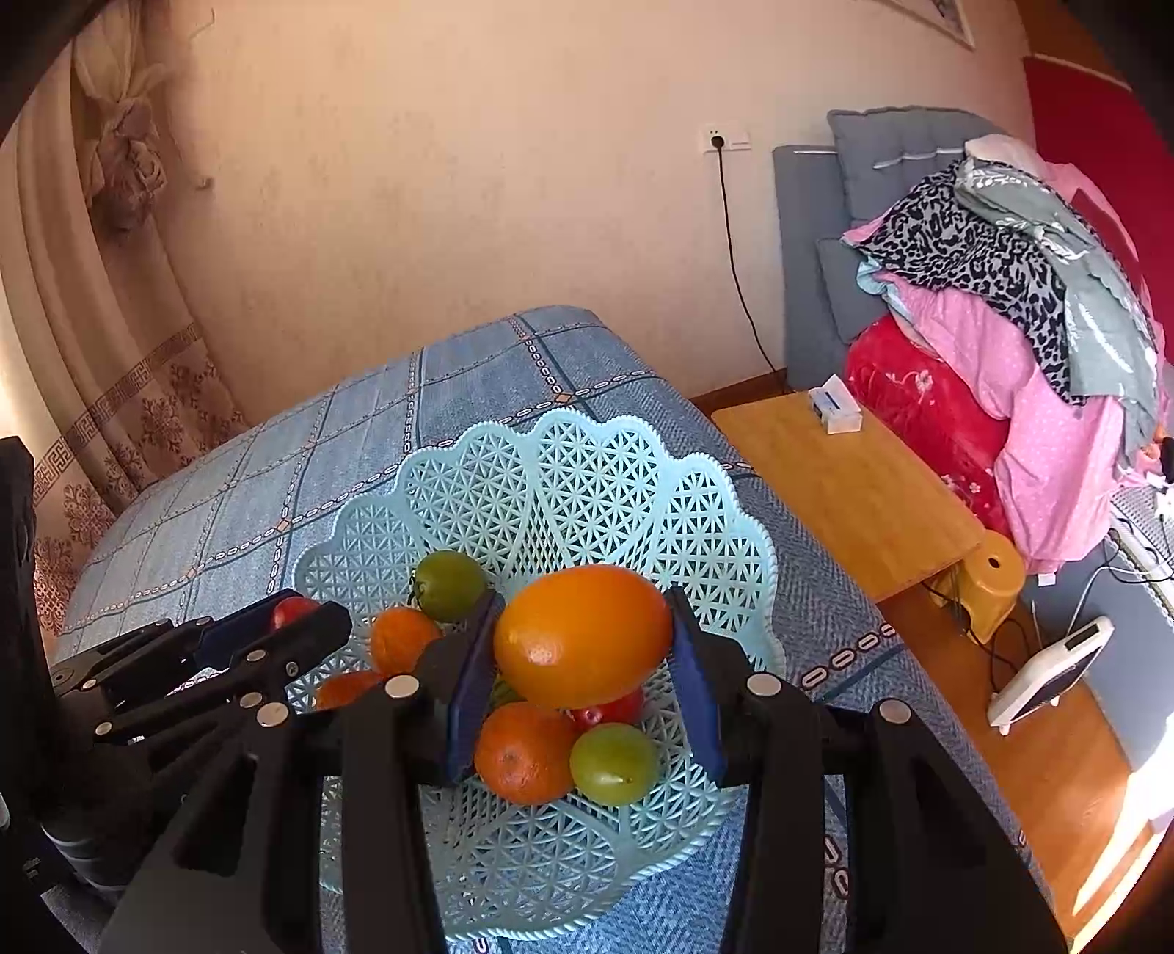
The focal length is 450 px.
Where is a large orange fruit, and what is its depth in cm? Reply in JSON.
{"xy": [580, 637], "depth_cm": 9.3}
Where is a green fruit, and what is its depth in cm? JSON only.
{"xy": [613, 759], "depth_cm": 11.0}
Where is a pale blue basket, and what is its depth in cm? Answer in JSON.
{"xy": [572, 492], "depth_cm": 21.4}
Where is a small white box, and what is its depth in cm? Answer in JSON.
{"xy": [837, 409], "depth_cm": 88.2}
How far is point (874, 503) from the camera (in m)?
0.73
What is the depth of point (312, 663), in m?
0.13
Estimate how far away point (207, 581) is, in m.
0.28
